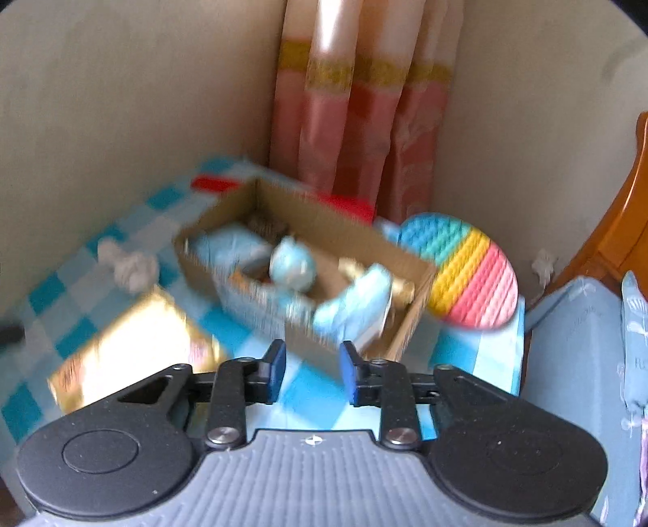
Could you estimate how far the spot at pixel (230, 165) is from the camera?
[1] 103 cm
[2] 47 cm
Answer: [2]
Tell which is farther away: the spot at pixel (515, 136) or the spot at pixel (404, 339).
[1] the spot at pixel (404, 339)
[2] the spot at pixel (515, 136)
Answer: [2]
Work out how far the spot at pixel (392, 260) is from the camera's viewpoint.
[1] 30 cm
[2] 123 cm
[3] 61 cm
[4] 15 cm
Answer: [1]
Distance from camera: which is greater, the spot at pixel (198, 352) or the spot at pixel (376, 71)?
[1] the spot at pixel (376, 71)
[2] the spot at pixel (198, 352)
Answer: [1]
